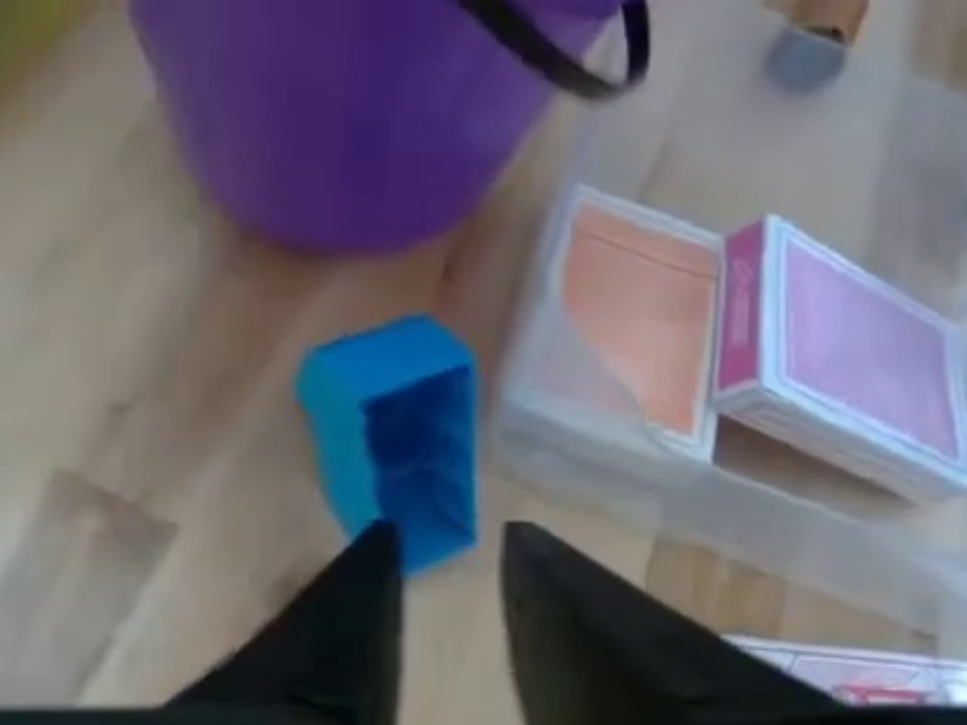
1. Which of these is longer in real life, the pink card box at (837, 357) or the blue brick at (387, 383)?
pink card box
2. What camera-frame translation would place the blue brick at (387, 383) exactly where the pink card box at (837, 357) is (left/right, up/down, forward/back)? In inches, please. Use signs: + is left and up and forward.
[-5.5, 0.5, 2.5]
